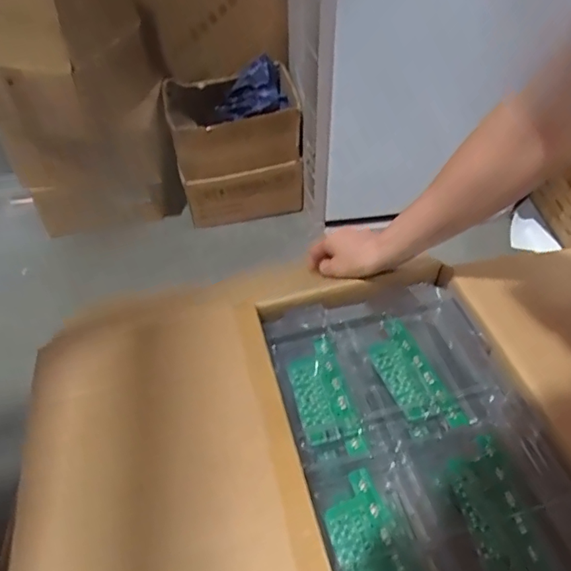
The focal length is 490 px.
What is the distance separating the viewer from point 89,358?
0.490m

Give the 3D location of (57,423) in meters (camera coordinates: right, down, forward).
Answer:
(-0.216, 0.131, 0.466)

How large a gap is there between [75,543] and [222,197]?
1018 millimetres

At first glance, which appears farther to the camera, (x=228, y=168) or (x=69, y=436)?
(x=228, y=168)

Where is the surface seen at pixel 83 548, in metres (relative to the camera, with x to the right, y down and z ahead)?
(-0.180, 0.235, 0.439)

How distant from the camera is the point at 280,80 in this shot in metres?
1.386

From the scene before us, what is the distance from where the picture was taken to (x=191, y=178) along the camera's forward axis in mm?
1273

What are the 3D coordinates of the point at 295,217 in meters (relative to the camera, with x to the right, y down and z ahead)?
(0.027, -0.194, 1.408)

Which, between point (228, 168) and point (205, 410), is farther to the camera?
point (228, 168)

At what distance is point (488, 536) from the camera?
1.383 feet

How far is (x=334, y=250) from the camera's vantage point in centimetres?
60.8

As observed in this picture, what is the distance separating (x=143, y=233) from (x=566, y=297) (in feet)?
3.765

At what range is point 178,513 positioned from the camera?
479 millimetres

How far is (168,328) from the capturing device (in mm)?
537

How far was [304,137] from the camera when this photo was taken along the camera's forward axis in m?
1.228

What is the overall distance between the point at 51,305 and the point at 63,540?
1.061 m

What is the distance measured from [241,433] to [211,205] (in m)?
0.926

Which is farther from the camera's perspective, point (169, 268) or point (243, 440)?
point (169, 268)

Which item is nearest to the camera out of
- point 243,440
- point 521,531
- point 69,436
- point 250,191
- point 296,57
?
point 521,531

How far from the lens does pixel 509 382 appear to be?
1.645 feet

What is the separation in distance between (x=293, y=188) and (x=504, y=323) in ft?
2.995

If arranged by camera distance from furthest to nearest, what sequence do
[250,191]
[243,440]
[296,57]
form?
1. [250,191]
2. [296,57]
3. [243,440]

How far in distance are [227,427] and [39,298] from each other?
1.031 m
